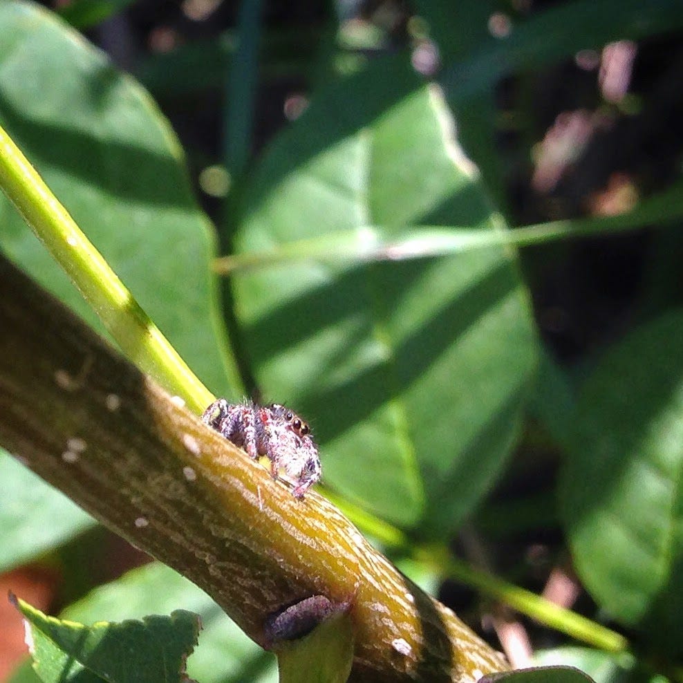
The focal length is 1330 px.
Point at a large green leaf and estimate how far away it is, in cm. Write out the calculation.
Pixel: (388, 319)
Opposite edges: (339, 84), (436, 527)
Span in the image = √((436 − 339)² + (527 − 84)²) = 453 px
Real span ≈ 4.0 cm
Distance = focal length × real span / span in the image = 1330 × 4.0 / 453 = 11.7 cm
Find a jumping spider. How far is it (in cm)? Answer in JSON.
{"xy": [269, 438], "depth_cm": 8.1}
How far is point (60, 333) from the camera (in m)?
0.065
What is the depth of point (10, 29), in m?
0.116
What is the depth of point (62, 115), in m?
0.116
